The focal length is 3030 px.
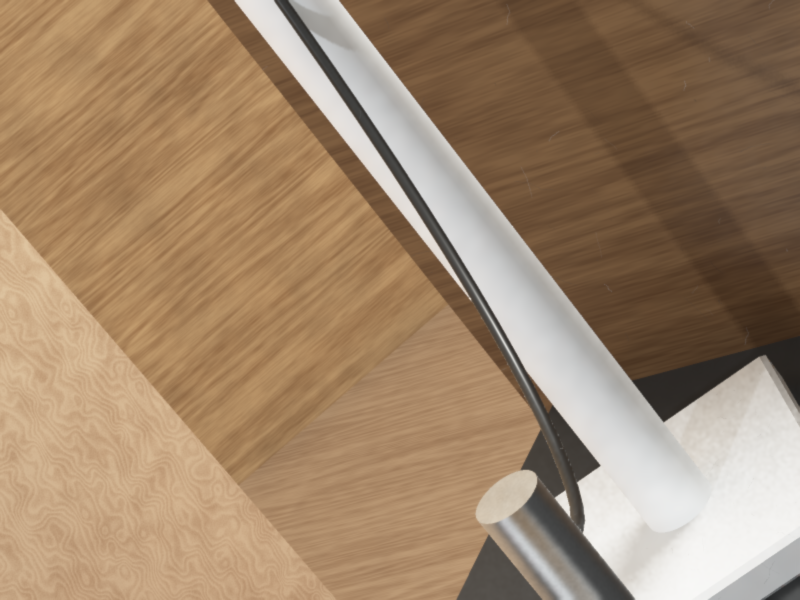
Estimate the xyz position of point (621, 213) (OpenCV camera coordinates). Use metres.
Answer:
(0.077, -0.030, 1.058)

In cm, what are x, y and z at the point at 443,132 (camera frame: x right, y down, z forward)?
(1.5, -5.9, 106.4)

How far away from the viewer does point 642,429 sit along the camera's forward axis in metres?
0.973

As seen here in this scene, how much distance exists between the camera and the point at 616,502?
102.4cm

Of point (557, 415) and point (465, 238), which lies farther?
point (557, 415)

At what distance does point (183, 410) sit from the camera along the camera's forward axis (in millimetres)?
3101

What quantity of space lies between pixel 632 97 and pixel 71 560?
0.327 m

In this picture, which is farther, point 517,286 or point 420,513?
point 420,513

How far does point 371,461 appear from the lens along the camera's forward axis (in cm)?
300.1

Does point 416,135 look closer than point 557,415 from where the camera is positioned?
Yes

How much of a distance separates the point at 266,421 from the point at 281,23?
2.246 meters

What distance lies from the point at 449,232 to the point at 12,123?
2076 mm

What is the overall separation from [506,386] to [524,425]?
0.296 ft

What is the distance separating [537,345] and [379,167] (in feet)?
0.260

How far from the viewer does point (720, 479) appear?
3.263 feet

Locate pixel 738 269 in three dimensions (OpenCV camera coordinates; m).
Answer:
(0.118, -0.011, 1.055)

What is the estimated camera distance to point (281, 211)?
3080 millimetres

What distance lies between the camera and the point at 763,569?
3.110ft

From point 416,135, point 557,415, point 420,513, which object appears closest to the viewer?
point 416,135

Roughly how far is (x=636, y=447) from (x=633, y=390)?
18mm

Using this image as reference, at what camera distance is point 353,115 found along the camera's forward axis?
2.931 feet

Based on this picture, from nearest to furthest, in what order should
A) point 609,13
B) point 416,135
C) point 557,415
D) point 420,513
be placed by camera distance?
point 416,135
point 609,13
point 557,415
point 420,513

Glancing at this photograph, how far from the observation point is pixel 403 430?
9.874 feet
